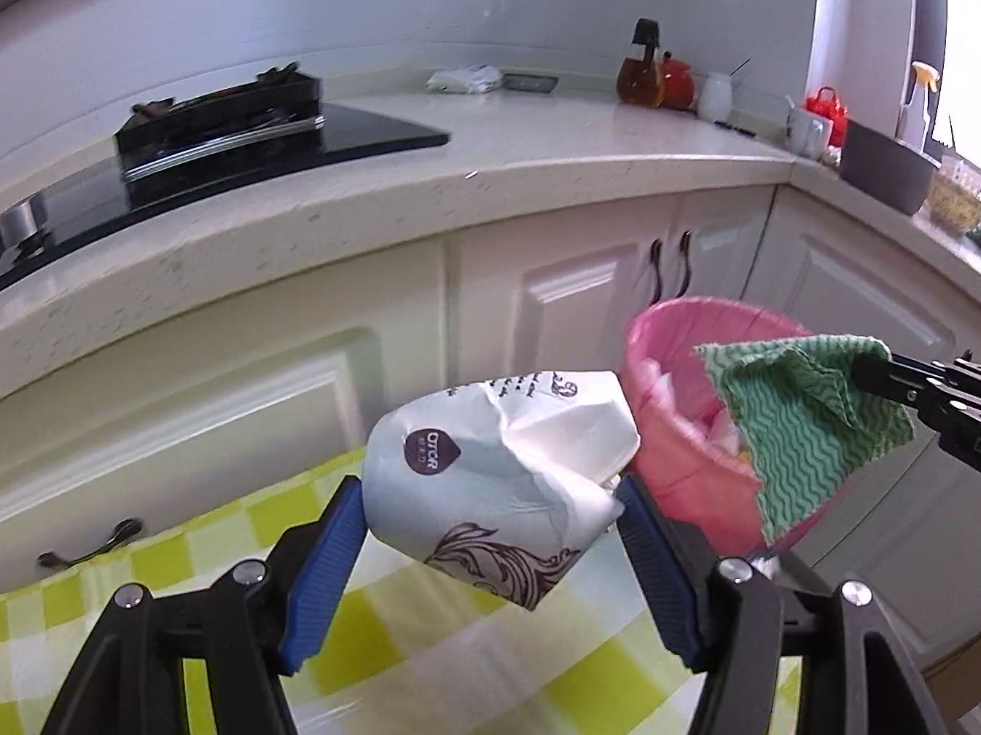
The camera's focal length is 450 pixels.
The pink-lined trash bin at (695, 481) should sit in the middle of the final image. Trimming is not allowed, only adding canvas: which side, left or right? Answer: right
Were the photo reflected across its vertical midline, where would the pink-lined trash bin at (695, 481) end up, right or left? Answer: left
